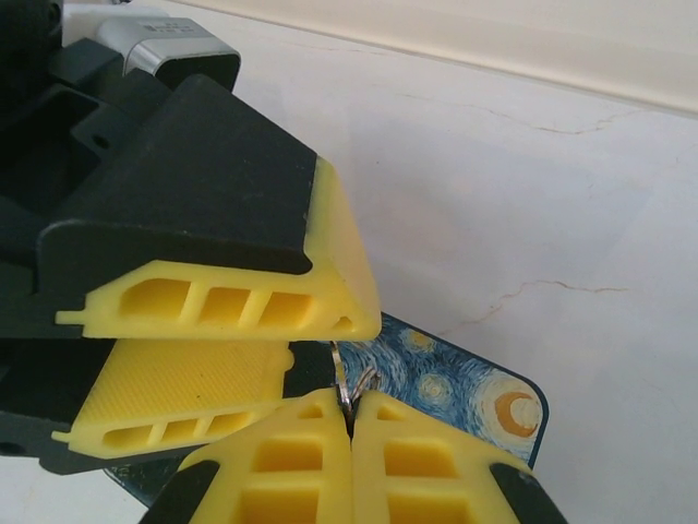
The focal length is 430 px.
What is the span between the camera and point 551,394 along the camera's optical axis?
26.6 centimetres

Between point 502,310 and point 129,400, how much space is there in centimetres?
25.9

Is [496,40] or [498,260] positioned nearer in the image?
[498,260]

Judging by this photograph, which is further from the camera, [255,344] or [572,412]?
[572,412]

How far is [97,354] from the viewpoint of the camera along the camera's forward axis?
9.8 centimetres

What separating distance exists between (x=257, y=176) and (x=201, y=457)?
48 mm

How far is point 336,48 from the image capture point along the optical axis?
20.09 inches

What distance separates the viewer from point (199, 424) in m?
0.105

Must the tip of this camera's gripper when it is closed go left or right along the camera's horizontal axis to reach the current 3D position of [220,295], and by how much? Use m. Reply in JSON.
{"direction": "left", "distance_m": 0.024}

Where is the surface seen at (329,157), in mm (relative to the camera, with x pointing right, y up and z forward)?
(-16, 98, 402)

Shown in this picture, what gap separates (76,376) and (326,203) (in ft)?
0.218

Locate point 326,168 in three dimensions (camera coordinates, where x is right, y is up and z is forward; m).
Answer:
(-0.004, 0.020, 0.094)

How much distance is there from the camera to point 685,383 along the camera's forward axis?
263 millimetres

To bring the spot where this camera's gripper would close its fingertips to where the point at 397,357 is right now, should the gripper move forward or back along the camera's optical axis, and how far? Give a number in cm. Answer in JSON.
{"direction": "forward", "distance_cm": 11.4}

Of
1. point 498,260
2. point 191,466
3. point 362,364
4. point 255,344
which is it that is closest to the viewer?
point 191,466

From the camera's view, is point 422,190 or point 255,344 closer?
point 255,344

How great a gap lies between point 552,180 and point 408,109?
15.8cm

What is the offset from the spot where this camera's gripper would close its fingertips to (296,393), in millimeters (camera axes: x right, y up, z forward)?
(-15, -2, 24)

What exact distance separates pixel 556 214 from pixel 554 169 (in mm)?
52

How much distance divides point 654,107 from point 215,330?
1.613ft

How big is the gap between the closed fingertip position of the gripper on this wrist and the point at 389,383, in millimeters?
112

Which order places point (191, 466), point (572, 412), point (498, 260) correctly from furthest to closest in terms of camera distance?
1. point (498, 260)
2. point (572, 412)
3. point (191, 466)

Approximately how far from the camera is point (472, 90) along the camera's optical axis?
445 millimetres

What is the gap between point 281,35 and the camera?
539mm

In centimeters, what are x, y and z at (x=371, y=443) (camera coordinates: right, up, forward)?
(0.4, -2.9, 6.9)

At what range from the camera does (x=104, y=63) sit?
93 millimetres

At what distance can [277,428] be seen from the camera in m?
0.074
